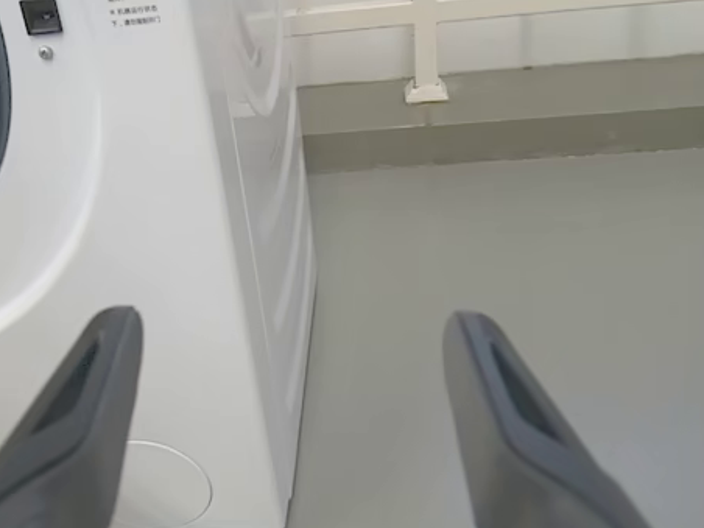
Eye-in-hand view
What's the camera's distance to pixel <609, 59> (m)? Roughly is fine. 1.36 m
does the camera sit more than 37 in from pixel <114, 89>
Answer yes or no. No
